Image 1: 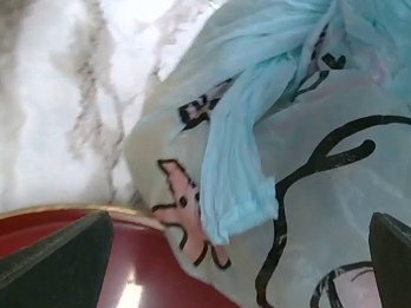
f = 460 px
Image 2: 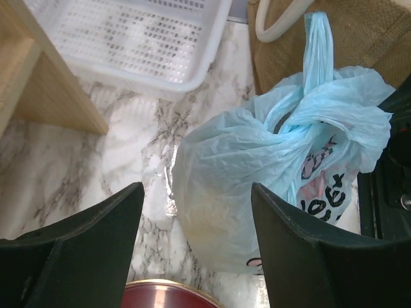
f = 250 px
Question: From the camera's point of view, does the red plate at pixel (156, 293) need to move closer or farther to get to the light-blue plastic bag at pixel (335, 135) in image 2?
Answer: closer

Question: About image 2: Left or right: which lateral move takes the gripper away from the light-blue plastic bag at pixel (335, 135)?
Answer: left

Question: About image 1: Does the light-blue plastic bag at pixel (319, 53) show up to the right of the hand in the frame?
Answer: Yes.

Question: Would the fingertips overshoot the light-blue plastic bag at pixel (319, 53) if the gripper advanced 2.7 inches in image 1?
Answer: No.

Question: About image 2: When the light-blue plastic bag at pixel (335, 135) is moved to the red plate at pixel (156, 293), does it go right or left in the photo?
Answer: left

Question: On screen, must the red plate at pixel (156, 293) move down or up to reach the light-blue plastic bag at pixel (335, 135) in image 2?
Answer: up

